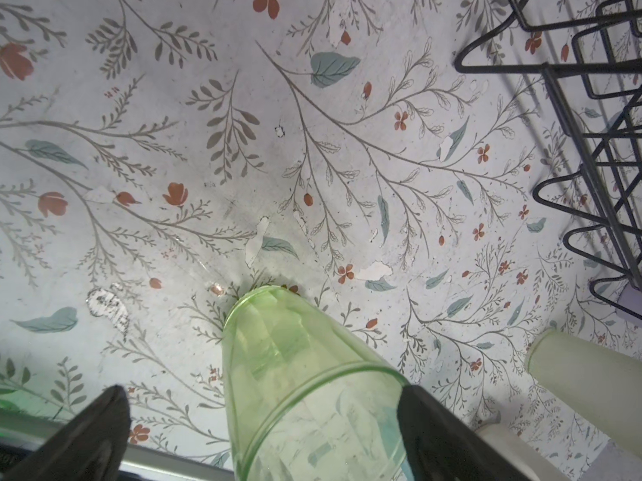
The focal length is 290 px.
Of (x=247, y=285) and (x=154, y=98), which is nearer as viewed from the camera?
(x=154, y=98)

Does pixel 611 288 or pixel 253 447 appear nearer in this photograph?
pixel 253 447

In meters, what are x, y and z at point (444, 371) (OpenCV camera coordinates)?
(0.119, 0.122, 0.318)

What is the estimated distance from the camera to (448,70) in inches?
8.29

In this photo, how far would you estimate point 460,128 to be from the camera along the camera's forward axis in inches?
9.12

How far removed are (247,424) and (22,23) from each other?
0.18 meters

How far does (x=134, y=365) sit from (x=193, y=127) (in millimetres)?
135

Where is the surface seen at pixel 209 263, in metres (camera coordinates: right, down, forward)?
(-0.067, 0.013, 0.164)

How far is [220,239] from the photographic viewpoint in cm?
16.3

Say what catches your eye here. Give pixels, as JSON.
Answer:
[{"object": "clear-green glass", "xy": [303, 383]}]

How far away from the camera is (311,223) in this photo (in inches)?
7.53

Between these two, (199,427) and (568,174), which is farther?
(568,174)

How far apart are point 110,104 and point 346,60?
12.9 centimetres

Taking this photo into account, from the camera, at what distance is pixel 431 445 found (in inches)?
3.41

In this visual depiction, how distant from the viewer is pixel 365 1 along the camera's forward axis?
16.8cm

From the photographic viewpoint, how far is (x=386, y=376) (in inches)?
4.95

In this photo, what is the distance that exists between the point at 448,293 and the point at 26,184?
1.007 ft

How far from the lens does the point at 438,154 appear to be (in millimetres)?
228
